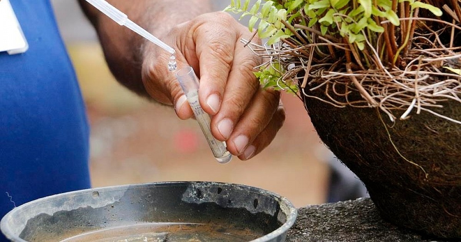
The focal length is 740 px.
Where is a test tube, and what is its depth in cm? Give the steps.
Location: (200, 114)
Edges: (181, 69), (223, 163)
Size in pixels = sqrt((223 - 181)^2 + (163 - 69)^2) = 103 px
Actual size ≈ 7.2 cm
Distance from the camera = focal length * actual size / size in pixels = 740 * 7.2 / 103 = 51.7 cm
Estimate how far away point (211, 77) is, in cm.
51.6
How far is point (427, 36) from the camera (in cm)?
42.7
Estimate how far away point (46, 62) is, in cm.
58.9
